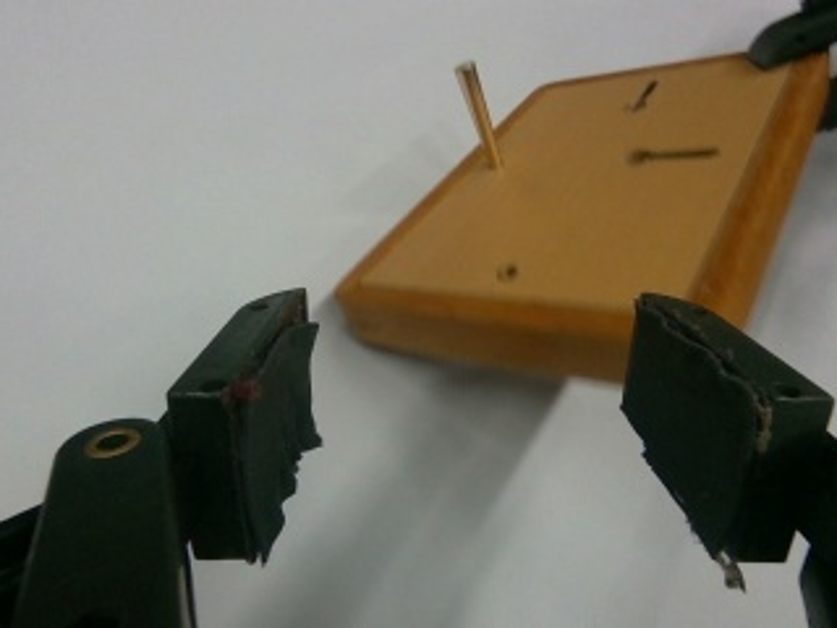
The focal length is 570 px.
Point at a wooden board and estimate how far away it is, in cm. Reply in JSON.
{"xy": [500, 281], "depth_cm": 16.4}
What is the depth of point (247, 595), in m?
0.152
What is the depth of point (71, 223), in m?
0.212
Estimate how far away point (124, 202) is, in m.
0.222
